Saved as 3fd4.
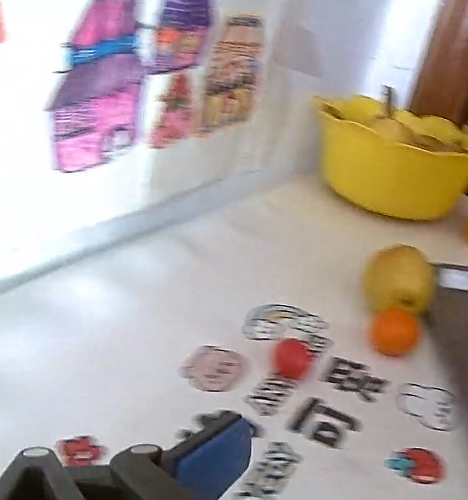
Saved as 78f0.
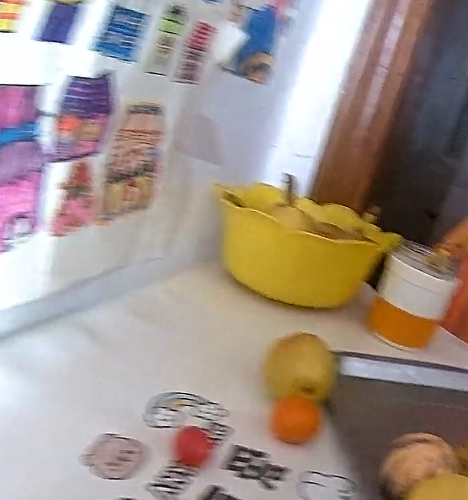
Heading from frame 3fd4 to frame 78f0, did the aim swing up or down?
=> up
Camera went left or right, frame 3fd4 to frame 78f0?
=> right
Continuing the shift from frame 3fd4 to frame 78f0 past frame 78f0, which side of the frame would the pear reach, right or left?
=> left
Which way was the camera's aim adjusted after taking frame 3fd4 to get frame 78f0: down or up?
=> up
